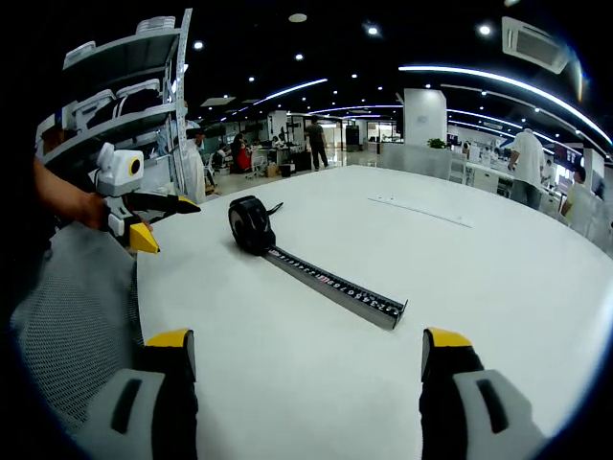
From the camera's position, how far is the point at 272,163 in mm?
4576

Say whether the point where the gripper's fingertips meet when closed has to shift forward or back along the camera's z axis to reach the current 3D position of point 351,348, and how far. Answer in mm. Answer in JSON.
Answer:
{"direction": "forward", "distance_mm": 40}

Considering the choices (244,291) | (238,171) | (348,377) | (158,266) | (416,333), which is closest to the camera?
(348,377)

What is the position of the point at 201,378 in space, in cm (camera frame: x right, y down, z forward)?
(-10.0, 12.9, 13.2)

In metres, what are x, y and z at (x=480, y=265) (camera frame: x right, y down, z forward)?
(0.278, 0.047, 0.245)

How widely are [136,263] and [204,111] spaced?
6.17 metres

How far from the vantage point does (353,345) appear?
16.8 centimetres

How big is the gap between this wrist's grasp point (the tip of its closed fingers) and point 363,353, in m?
0.07

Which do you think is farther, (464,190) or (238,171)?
(238,171)

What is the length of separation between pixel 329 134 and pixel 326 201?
205.13 inches

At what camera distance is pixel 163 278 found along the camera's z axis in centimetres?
26.4

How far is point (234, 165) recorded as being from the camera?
4.65 m

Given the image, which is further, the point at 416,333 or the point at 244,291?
the point at 244,291

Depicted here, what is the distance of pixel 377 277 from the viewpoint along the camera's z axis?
25.5cm

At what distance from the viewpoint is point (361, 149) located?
499.7 cm

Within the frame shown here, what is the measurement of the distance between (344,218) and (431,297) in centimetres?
26.4

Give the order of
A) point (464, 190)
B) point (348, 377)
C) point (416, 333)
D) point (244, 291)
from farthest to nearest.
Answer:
point (464, 190)
point (244, 291)
point (416, 333)
point (348, 377)

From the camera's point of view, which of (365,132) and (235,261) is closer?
(235,261)

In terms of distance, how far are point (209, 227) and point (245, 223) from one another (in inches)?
7.52

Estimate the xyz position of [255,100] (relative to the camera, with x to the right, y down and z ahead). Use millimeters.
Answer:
(-1562, -3865, 4623)

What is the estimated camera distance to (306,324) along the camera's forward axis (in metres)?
0.20

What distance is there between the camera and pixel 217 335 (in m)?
0.18

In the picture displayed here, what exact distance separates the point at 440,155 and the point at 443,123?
4292mm

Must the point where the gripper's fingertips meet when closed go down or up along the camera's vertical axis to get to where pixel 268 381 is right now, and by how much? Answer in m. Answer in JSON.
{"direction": "down", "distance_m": 0.060}

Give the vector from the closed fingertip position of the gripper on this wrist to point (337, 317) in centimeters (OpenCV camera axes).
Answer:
(2.4, 2.3, 7.6)

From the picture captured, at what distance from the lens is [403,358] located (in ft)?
0.48

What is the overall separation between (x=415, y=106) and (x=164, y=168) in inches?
206.03
